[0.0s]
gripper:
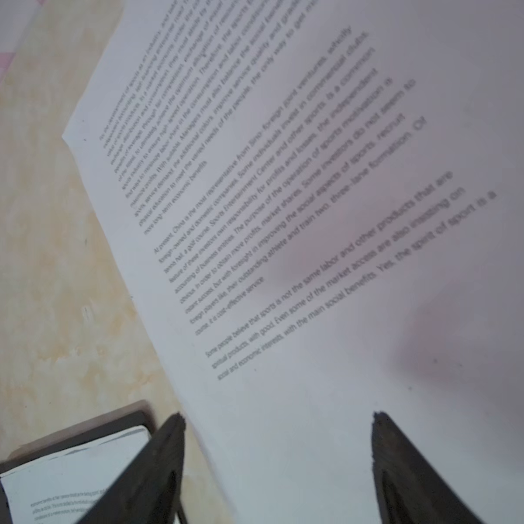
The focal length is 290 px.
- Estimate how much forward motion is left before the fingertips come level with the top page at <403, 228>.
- 3.9 cm
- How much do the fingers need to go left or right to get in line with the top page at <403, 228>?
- Right 4.9 cm
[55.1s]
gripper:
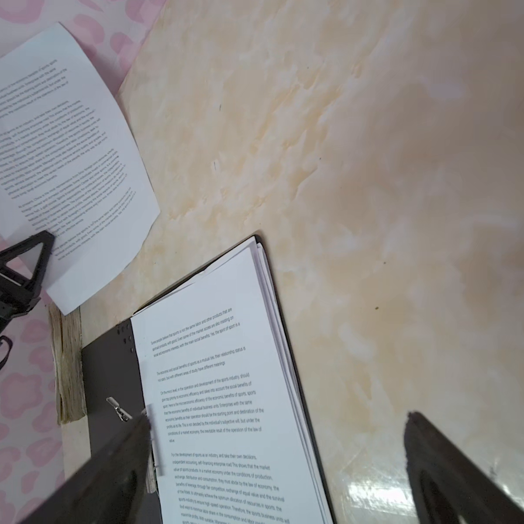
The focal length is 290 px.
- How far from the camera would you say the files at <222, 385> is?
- 25.4 cm
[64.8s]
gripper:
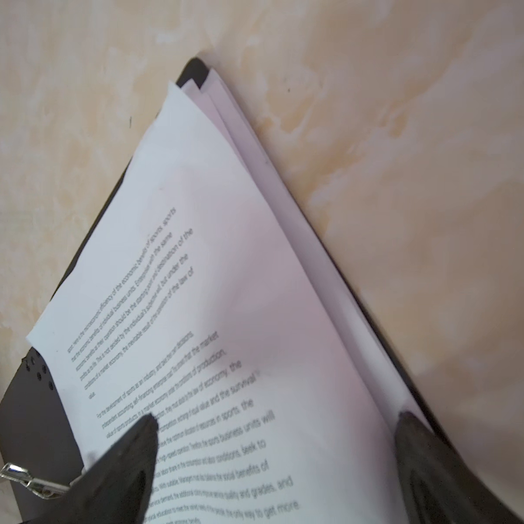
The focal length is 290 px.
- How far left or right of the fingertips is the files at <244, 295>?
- Left 1.1 cm
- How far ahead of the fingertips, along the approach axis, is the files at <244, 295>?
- 3.7 cm
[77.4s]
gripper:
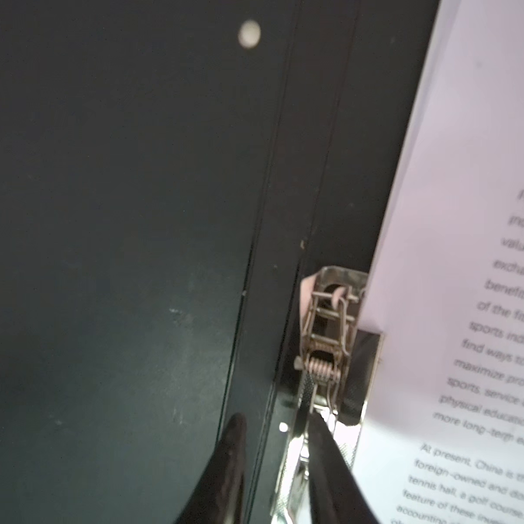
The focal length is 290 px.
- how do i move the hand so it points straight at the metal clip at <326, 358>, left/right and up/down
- Right 2.0 cm, up 1.0 cm
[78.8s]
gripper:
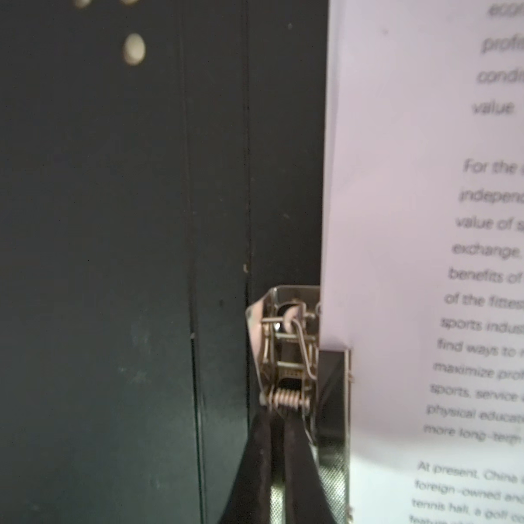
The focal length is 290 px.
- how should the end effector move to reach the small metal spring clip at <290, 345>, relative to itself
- Right 0.6 cm, up 2.5 cm, forward 0.9 cm
